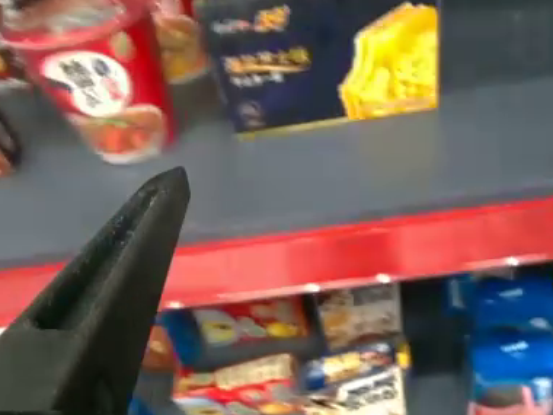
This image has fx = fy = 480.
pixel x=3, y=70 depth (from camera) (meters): 0.482
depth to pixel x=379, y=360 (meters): 0.477
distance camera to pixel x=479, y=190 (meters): 0.272
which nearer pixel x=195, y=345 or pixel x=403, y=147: pixel x=403, y=147
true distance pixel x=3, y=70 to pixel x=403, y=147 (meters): 0.389
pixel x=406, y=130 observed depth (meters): 0.330
